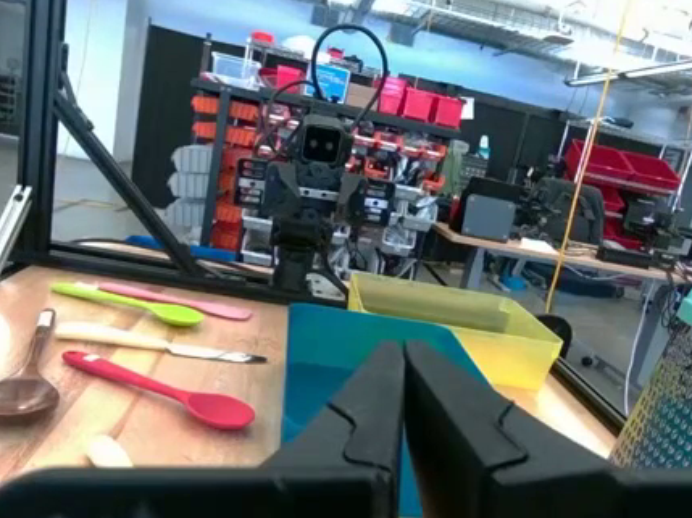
Prompt: The red spoon at pixel (x=218, y=410) gets reached by a sideways scan starting at the image centre if the scan goes which way, right or left?
Response: left

Prompt: Should a planner that only sees the left half of the picture be able to grasp the red spoon at pixel (x=218, y=410)?
Response: yes

Prompt: Do you disagree or agree: the gripper isn't to the right of the wooden spoon at pixel (x=16, y=399) in the wrist camera image.
Response: disagree

